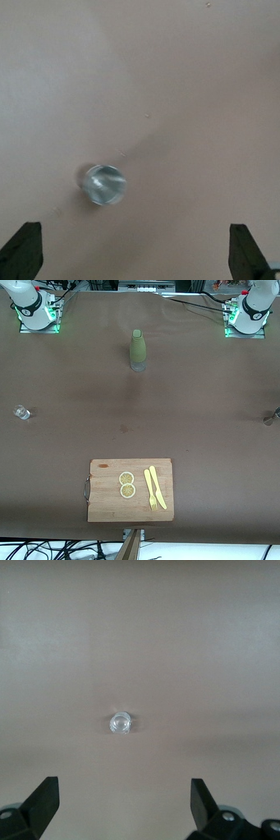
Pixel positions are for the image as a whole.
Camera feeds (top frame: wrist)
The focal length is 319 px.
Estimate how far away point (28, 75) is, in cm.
48.1
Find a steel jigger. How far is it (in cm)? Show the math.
Pixel: (103, 185)
Edges: (81, 185), (125, 185)
Size in pixels = 125 - 81 = 44 px
Real size ≈ 6.8 cm
Distance = focal length · real size / size in pixels = 319 · 6.8 / 44 = 49.3 cm
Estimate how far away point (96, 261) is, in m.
0.493
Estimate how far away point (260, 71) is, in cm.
64.4
